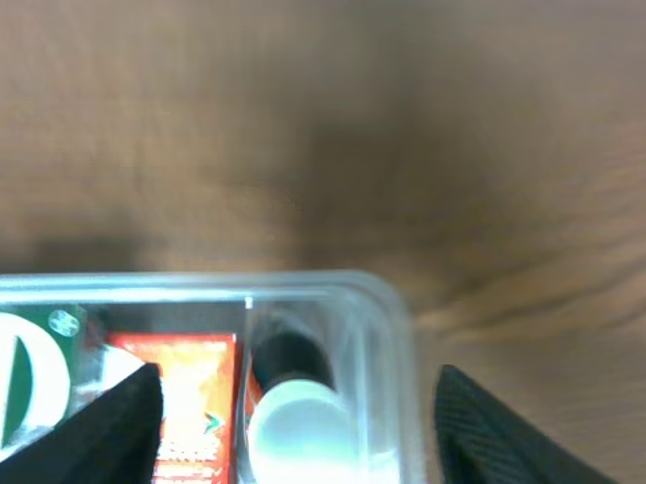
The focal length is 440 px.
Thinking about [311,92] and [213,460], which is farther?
[311,92]

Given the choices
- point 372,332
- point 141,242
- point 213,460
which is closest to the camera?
point 372,332

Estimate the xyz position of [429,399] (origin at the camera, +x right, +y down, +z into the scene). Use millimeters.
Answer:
(58, 86, 241)

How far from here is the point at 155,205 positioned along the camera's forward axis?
0.232 m

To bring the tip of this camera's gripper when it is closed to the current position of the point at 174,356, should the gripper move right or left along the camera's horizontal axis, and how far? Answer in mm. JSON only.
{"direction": "left", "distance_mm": 60}

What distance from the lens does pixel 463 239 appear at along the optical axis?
255 mm

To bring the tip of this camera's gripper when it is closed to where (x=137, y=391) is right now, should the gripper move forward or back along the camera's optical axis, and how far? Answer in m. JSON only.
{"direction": "back", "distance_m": 0.017}

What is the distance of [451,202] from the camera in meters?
0.257

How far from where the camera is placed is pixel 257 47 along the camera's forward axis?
0.252m

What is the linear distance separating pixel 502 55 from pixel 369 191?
0.123m

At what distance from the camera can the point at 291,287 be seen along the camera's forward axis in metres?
0.142

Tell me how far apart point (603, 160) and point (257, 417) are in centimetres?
26.3

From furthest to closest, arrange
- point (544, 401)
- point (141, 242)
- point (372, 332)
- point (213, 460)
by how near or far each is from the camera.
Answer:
1. point (544, 401)
2. point (141, 242)
3. point (213, 460)
4. point (372, 332)

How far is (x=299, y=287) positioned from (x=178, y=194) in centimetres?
12.4

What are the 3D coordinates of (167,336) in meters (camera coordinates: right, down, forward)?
(-0.070, 0.043, 0.193)

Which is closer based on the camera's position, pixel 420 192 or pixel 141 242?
pixel 141 242

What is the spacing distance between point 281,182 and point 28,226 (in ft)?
0.449

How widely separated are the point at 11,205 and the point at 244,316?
0.137 metres

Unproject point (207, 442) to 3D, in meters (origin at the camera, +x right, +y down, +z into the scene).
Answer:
(-0.049, 0.086, 0.184)

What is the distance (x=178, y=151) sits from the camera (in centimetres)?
23.8

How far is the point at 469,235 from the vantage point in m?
0.256

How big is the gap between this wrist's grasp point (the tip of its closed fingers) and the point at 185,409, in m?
0.112

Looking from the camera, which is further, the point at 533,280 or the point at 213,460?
the point at 533,280

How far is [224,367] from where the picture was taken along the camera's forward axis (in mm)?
191

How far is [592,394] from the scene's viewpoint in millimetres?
254

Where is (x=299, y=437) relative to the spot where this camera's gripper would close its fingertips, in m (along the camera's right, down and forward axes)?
(-0.001, 0.019, 0.023)

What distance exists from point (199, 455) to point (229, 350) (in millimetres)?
45
